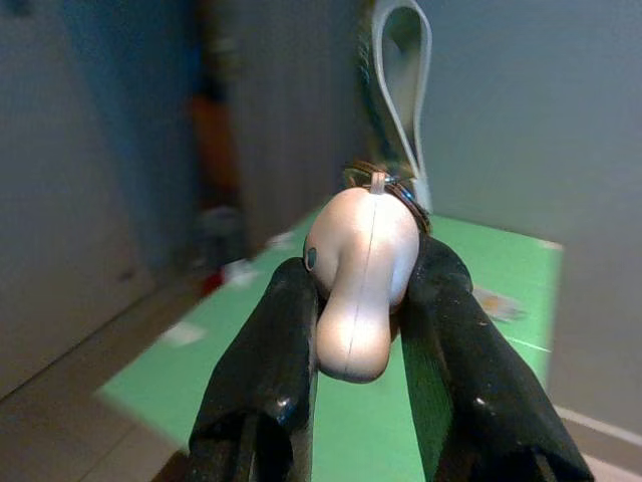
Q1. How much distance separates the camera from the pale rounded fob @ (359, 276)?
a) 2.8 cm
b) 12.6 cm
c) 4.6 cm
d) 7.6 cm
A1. d

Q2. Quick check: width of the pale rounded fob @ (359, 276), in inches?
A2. 0.7 in

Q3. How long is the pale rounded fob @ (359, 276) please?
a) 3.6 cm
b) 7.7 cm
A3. a

